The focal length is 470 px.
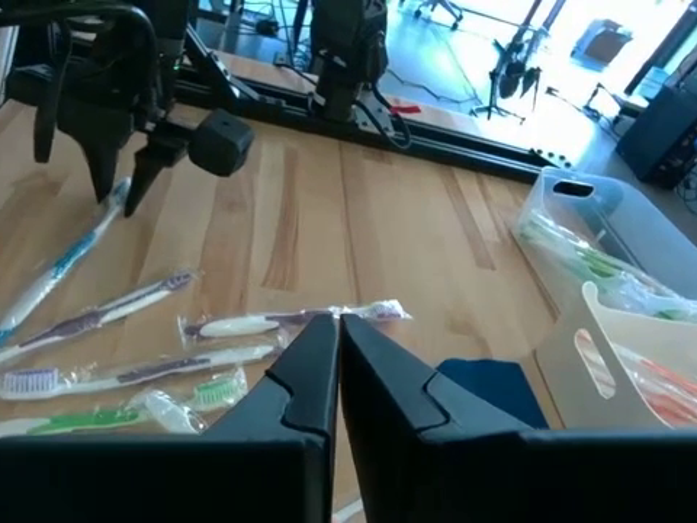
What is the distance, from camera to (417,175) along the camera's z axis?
0.62 m

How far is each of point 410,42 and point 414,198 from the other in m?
3.69

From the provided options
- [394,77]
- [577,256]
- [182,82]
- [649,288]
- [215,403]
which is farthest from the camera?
[394,77]

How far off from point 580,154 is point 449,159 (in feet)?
9.73

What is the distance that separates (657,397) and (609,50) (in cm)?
449.1

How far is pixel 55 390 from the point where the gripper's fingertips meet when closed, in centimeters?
25.1

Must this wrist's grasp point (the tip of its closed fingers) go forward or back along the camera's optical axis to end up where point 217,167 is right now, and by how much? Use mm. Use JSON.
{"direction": "forward", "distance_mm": 252}

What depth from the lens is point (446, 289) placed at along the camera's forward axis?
1.558 ft

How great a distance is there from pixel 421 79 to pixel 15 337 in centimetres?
333.9

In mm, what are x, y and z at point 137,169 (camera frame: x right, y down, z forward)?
(-172, -75, 370)

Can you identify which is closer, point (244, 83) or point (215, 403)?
point (215, 403)

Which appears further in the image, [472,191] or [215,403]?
[472,191]

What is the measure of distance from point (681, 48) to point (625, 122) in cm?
56.8

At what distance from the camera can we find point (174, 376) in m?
0.31

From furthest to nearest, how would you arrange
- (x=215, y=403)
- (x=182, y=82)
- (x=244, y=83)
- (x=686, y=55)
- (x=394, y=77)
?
(x=686, y=55) → (x=394, y=77) → (x=244, y=83) → (x=182, y=82) → (x=215, y=403)

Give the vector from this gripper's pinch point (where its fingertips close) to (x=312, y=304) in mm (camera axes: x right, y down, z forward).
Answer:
(-31, 19, 291)

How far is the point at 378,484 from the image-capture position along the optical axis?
0.255ft

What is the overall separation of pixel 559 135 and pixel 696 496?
146.99 inches

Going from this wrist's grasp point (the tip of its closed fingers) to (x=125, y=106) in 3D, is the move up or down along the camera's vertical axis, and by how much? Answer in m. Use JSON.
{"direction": "up", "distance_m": 0.127}

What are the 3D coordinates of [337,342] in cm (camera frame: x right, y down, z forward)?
(-0.2, 1.5, 9.0)

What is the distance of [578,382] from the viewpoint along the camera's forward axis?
1.268ft

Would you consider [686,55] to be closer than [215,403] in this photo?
No

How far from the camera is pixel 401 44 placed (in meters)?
3.72

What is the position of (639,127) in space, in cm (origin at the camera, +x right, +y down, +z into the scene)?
(192.1, -89.2, 330.3)

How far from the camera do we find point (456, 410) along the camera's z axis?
0.215 ft

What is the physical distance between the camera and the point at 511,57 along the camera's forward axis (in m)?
3.18

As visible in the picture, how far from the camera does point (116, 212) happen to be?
0.40 metres
